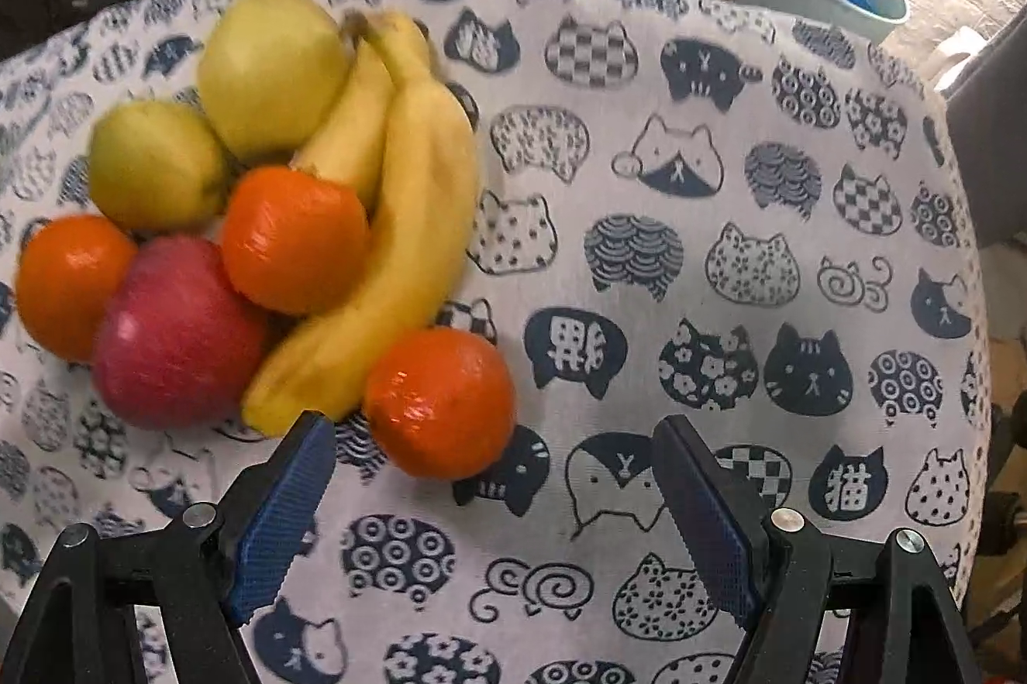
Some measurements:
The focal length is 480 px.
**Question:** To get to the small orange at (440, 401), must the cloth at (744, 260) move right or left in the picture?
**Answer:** Left.

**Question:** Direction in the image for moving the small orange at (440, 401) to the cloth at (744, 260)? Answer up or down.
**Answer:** Up.

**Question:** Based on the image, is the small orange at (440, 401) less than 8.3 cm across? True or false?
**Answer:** True.

